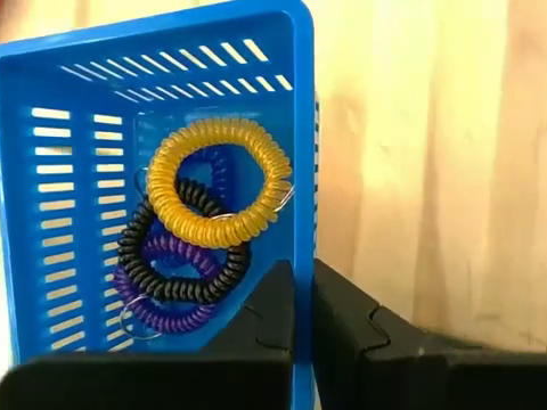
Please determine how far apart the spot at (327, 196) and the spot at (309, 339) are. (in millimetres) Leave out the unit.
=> 199
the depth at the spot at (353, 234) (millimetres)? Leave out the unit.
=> 283
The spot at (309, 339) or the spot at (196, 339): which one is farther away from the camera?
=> spot at (196, 339)
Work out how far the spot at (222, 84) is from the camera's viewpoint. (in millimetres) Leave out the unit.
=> 141
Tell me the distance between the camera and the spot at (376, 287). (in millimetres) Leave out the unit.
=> 280
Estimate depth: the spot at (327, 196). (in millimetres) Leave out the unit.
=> 286
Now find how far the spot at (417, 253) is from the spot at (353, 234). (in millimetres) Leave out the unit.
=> 48
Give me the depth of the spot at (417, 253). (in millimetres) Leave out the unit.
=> 274
